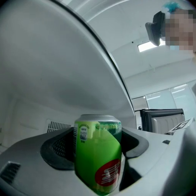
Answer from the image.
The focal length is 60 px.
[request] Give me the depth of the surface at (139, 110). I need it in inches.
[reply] 8.2 in
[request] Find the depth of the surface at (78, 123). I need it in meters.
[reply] 0.076 m
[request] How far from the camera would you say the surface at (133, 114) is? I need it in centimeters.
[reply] 16.7 cm
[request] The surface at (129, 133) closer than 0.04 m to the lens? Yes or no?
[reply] No
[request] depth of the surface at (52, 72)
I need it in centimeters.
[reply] 3.8 cm
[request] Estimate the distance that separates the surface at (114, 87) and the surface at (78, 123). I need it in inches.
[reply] 2.6 in
